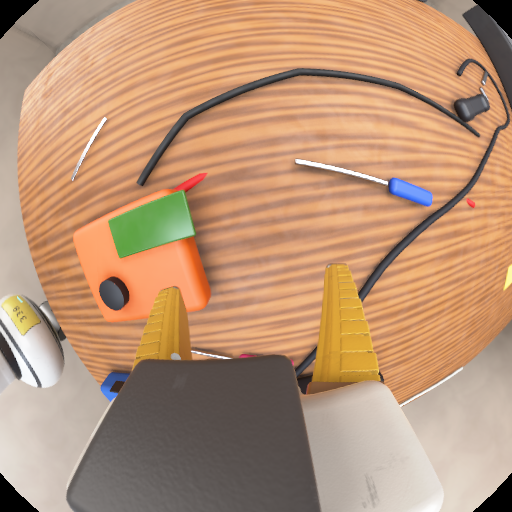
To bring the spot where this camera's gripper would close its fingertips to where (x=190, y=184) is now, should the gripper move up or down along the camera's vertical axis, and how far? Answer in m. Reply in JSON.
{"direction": "up", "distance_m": 0.134}

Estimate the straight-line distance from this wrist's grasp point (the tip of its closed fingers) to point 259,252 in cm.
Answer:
14.5

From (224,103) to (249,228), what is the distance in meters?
0.20

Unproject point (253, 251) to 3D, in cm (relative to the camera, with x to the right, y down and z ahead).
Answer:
(-0.4, -0.7, 30.6)

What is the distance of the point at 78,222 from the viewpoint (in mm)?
289

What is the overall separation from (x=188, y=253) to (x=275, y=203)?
0.465 feet

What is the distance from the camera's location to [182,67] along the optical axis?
21.9 cm

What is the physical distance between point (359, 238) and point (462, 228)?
314 millimetres

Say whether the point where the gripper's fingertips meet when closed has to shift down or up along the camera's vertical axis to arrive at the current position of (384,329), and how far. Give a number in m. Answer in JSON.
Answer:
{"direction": "down", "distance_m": 0.128}

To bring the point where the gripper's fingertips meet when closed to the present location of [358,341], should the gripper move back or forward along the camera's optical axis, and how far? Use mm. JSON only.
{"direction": "back", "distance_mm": 99}

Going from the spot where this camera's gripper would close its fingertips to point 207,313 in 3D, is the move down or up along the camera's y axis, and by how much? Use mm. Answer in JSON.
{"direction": "down", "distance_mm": 71}

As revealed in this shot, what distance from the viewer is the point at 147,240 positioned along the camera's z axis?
24.0cm

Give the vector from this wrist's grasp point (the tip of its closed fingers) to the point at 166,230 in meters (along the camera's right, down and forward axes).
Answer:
(-0.110, -0.062, 0.070)

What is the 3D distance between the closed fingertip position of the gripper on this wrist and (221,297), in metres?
0.17

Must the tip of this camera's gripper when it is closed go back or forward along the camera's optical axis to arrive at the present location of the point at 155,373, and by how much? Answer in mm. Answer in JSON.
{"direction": "back", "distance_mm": 138}

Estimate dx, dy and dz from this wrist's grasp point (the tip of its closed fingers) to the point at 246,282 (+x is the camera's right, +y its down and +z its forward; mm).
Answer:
(-13, 13, 153)

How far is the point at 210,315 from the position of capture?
0.34m

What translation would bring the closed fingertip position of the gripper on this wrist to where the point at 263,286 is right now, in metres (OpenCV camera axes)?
(0.015, 0.020, 0.155)

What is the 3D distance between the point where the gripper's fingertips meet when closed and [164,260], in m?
0.15

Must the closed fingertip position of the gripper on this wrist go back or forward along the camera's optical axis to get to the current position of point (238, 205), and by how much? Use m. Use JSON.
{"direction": "forward", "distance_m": 0.121}
